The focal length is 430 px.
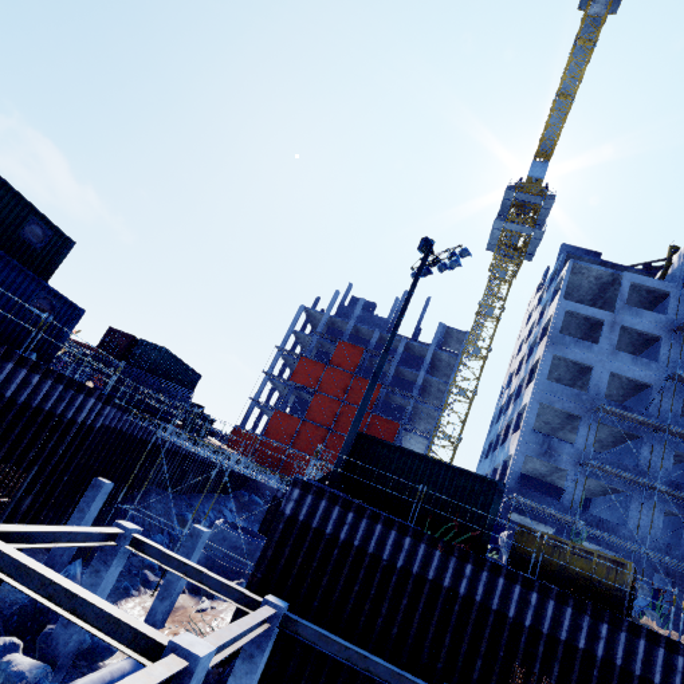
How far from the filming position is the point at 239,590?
11.4 metres

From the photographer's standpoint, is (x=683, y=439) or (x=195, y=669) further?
(x=683, y=439)

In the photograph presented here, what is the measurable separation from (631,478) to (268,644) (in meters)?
25.0

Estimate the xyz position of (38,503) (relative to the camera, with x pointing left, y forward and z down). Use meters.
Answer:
(10.50, 14.91, 5.66)

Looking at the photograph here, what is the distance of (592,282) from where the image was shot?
35733mm

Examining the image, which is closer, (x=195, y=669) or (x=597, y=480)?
(x=195, y=669)

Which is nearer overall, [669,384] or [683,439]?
[683,439]

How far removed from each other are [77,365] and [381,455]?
2340 centimetres

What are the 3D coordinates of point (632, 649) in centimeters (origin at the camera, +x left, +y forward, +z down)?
(-827, 1151, 878)

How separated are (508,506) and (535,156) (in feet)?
147

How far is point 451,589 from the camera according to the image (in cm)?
1277

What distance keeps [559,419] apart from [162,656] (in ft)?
108

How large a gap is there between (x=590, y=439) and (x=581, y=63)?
3810 centimetres

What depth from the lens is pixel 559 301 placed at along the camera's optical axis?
33.4 meters

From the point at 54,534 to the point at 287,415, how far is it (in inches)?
1793

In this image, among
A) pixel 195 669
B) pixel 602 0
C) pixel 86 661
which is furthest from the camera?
pixel 602 0

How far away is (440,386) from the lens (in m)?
58.7

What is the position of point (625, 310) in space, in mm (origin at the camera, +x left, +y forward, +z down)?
(-21632, 32195, -2290)

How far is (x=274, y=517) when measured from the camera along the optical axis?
25.8 metres

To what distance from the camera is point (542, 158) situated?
53814 millimetres

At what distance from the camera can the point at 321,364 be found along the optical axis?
57.7m

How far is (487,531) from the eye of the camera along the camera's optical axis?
1346 centimetres

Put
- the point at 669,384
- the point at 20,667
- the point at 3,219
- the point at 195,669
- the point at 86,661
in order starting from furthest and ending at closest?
the point at 669,384 > the point at 3,219 > the point at 86,661 > the point at 20,667 > the point at 195,669
